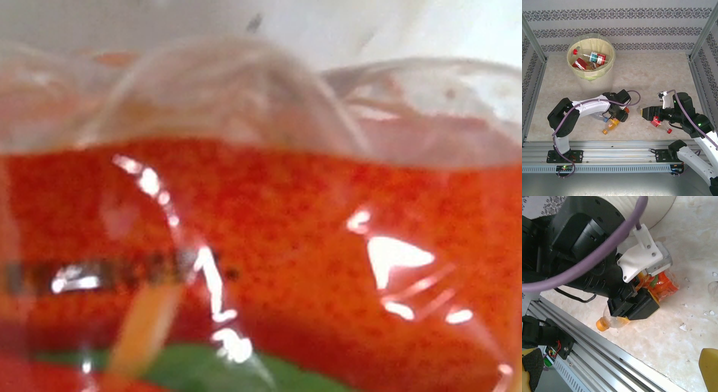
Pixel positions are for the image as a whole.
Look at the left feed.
Quick one: depth of pixel [222, 21], in mm?
It's 106 mm away.
How far is pixel [144, 29] from me, looking through this camera, in mm?
It's about 103 mm away.
the depth at pixel [50, 64], in mm?
I'd estimate 98 mm.
Pixel [144, 29] from pixel [272, 67], distance, in mm?
Roughly 23 mm.
